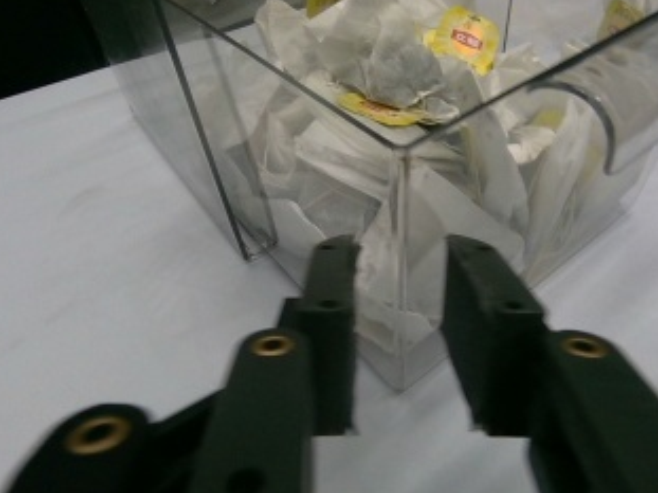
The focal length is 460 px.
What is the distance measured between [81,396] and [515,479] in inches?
5.87

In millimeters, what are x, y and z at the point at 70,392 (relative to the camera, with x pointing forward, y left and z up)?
(172, 94, -53)

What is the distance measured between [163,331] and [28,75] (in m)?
1.652

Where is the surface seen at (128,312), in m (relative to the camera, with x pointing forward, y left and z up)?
(0.196, 0.084, -0.027)

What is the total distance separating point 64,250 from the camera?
230 mm

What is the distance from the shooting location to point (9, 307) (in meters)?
0.207

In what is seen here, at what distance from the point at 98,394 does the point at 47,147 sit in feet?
0.684

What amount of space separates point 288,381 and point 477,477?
9.7 cm

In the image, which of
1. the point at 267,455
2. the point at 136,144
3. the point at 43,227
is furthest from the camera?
the point at 136,144

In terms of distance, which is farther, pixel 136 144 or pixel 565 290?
pixel 136 144

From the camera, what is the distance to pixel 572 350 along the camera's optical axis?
0.223 ft

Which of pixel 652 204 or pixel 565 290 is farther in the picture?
pixel 652 204

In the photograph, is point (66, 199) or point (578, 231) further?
point (66, 199)

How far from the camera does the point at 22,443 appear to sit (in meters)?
0.160

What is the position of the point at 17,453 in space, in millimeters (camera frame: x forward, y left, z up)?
(157, 103, -69)

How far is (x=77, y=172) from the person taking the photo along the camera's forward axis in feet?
0.924

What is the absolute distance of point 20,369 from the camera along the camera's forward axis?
0.599 ft

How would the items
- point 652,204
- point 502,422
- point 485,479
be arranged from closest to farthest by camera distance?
1. point 502,422
2. point 485,479
3. point 652,204

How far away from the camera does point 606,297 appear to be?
17.0 cm

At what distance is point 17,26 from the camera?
137.6 cm

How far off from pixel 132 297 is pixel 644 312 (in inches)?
8.07

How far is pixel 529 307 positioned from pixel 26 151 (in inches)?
13.19

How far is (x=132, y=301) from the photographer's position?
20.0 cm
